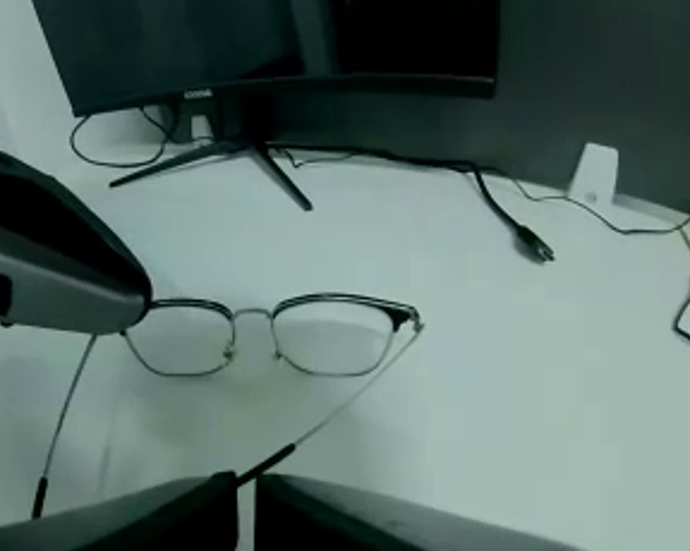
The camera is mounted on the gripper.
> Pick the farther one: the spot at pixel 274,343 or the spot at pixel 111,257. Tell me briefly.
The spot at pixel 274,343 is further away.
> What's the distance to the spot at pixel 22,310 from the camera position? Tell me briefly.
It's 102 millimetres away.
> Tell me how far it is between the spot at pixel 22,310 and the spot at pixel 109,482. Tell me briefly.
92 millimetres or so.
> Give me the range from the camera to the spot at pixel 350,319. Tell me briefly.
That's 226 millimetres.
